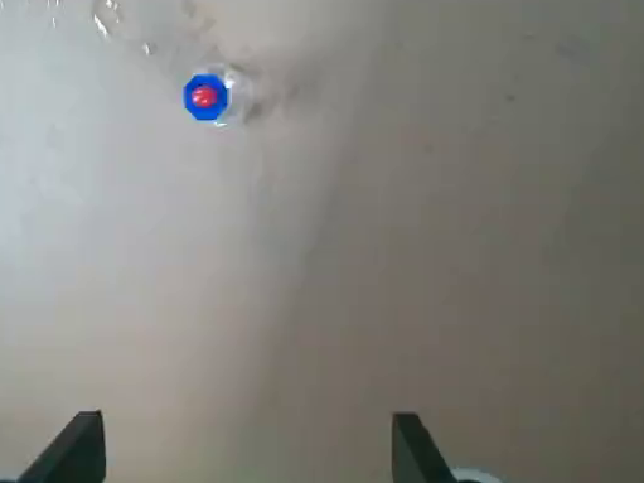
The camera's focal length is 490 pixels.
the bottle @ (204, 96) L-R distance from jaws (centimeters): 4.8 left
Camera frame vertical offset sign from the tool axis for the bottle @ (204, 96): up
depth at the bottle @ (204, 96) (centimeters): 36.8
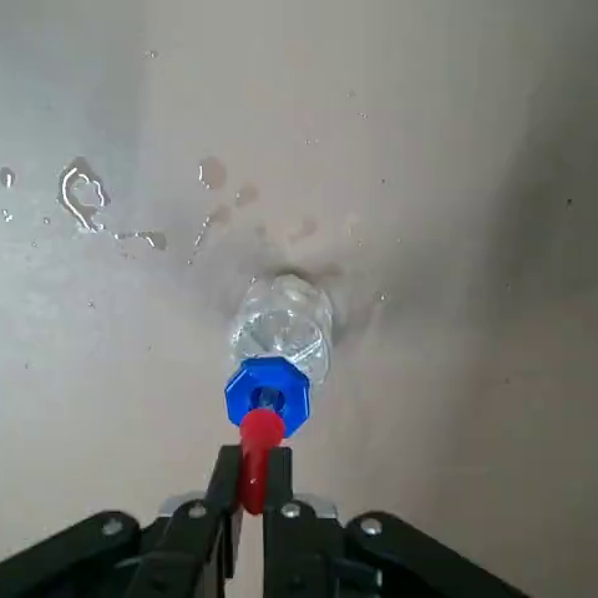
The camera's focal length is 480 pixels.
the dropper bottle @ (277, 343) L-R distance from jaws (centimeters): 0.5 right
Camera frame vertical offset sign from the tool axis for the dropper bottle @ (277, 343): up
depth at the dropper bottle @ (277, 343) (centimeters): 23.7
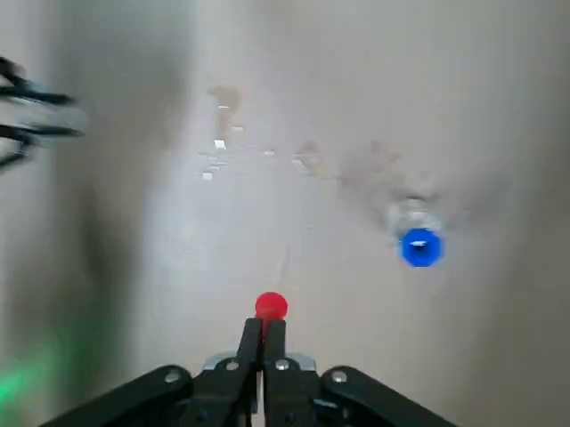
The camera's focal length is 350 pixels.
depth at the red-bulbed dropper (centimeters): 17.1
